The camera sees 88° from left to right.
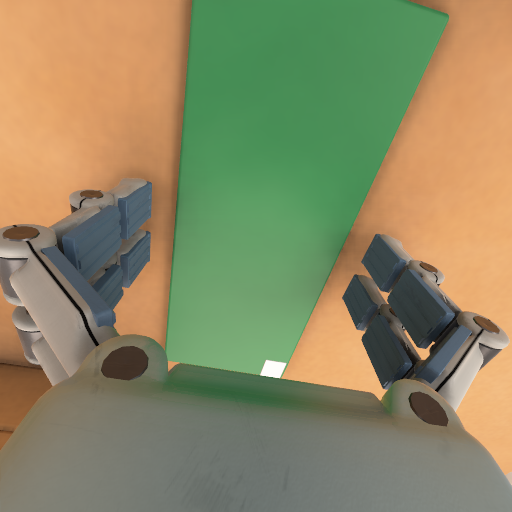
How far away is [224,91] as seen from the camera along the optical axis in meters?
0.116

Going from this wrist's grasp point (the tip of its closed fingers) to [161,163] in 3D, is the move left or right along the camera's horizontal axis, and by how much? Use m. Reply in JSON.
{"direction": "left", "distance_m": 0.052}

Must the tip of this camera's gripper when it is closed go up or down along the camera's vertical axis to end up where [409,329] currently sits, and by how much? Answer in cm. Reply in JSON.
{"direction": "down", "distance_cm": 3.5}

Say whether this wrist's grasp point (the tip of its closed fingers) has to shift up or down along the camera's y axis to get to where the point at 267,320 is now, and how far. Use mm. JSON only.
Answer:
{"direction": "down", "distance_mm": 51}

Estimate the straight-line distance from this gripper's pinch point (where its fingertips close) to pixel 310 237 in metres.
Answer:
0.031

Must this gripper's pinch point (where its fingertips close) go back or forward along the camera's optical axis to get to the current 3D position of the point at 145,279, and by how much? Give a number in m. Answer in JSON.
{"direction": "forward", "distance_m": 0.032}

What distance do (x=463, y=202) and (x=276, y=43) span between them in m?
0.131

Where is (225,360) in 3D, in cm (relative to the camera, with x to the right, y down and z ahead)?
(-2.5, 8.4, 21.2)

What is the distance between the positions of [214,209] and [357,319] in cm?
9.9

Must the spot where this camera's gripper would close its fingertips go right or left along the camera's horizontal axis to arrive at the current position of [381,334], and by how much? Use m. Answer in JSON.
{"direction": "right", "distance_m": 0.057}

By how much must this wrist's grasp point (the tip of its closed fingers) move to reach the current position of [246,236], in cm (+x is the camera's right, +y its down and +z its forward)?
(-0.7, -0.6, 0.4)

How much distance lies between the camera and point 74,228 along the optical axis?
82mm

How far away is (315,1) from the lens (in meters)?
0.100

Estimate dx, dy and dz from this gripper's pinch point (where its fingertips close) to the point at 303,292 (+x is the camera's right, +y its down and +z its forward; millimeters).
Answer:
(30, 29, 26)

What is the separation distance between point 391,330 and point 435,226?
0.257ft

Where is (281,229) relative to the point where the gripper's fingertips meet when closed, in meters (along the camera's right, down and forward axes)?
(0.013, -0.010, 0.002)

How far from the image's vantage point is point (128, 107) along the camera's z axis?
0.126 metres

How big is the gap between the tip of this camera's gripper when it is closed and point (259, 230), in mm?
10

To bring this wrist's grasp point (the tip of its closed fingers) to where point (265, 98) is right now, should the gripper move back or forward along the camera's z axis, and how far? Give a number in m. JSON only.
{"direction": "back", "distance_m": 0.032}

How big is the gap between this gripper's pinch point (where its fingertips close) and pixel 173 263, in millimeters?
56
